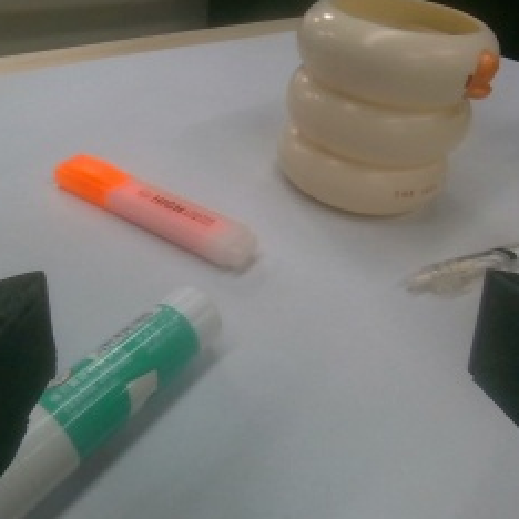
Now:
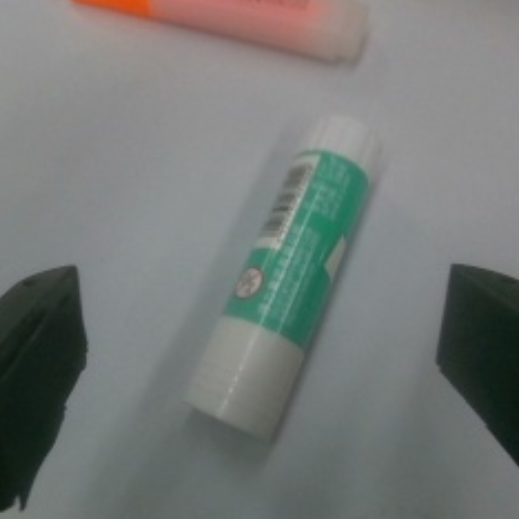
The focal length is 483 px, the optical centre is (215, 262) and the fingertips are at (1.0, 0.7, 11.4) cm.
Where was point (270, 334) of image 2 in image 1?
[57, 427]
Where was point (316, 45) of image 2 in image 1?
[211, 252]
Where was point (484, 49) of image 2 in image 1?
[343, 290]
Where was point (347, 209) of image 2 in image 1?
[168, 353]
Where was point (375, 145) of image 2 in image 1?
[213, 316]
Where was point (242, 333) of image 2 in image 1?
[36, 415]
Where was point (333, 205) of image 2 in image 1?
[154, 342]
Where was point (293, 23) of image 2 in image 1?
[199, 233]
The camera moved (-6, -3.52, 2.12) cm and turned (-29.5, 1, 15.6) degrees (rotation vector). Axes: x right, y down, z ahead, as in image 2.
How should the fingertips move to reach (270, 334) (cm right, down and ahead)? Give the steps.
In image 1: (57, 427)
Lens distortion: small
Corrected for the turn = (57, 427) rotated by (29.5, -1, -15.6) degrees = (71, 210)
Parallax in x = 71 - 270 = -199 px
Pixels from centre = 71 - 215 = -144 px
Depth = (focal length * move right - pixels from centre * move ahead) / parallax = (483 * (-6) - (-144) * 2.12) / (-199) = (-2898 - (-305.28)) / (-199) = -2592.72 / (-199) = 13.0 cm
Right of the camera = (x - centre x) * depth / focal length = (270 - 215) * 13.0 / 483 = 1.5 cm
Down from the camera = (y - centre y) * depth / focal length = (334 - 262) * 13.0 / 483 = 1.9 cm
From the fingertips = (right, down, depth) - fingertips = (1.5, 1.9, 13.0) - (1.0, 0.7, 11.4) = (0.5, 1.2, 1.6) cm
Between the fingers? maybe
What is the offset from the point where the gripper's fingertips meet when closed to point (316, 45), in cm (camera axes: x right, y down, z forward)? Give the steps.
In image 1: (211, 252)
Lens distortion: small
Corrected for the turn = (211, 252) rotated by (29.5, -1, -15.6) degrees = (160, -18)
Parallax in x = 160 - 316 = -156 px
Pixels from centre = 160 - 215 = -55 px
Depth = (focal length * move right - pixels from centre * move ahead) / parallax = (483 * (-6) - (-55) * 2.12) / (-156) = (-2898 - (-116.6)) / (-156) = -2781.4 / (-156) = 17.8 cm
Right of the camera = (x - centre x) * depth / focal length = (316 - 215) * 17.8 / 483 = 3.7 cm
Down from the camera = (y - centre y) * depth / focal length = (45 - 262) * 17.8 / 483 = -8.0 cm
From the fingertips = (right, down, depth) - fingertips = (3.7, -8.0, 17.8) - (1.0, 0.7, 11.4) = (2.7, -8.7, 6.4) cm
Between the fingers? no
